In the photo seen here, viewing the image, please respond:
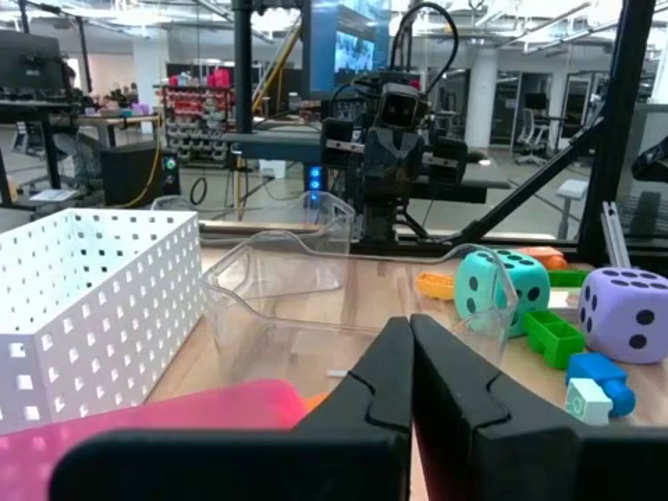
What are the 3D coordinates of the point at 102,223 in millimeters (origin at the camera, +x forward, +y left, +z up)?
(519, 256, 30)

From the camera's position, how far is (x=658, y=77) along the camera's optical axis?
2.876 metres

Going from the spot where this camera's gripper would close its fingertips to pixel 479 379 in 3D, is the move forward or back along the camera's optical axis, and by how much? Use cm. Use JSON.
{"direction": "back", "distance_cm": 3.8}

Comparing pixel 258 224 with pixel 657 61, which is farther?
pixel 657 61

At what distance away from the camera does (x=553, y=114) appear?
4153 mm

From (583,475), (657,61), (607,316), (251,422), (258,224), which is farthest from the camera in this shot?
(657,61)

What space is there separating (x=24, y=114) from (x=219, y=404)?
14.771ft

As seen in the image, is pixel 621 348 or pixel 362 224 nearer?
pixel 621 348

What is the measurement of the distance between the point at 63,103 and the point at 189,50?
4.253 ft

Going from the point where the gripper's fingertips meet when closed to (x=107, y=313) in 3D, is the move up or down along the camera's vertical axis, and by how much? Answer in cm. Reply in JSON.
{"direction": "down", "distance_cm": 2.4}

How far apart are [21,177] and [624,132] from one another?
5146 millimetres

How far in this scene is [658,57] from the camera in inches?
116.35

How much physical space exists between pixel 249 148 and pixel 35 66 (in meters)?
3.676

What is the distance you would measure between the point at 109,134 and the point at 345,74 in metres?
3.815

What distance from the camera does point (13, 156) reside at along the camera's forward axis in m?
4.940

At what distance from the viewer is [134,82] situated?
476.4 centimetres

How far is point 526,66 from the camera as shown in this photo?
4.170 metres

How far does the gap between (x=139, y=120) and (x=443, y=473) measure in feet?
16.158

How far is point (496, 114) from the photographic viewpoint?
4.320m

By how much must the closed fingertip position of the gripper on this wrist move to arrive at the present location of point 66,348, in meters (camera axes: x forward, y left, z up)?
(0.171, 0.178, -0.038)

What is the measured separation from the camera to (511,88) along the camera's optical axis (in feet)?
13.819

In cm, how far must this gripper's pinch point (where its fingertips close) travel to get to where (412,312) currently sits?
45.2

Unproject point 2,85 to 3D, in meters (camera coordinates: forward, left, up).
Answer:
(3.783, 2.634, 1.314)

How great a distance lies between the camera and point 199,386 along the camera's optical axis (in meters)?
0.407

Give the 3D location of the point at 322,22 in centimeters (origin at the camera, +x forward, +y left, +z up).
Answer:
(115.6, 2.8, 58.1)

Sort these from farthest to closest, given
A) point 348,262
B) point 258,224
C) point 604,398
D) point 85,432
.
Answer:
point 258,224 > point 348,262 > point 604,398 > point 85,432

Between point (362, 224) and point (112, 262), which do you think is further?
point (362, 224)
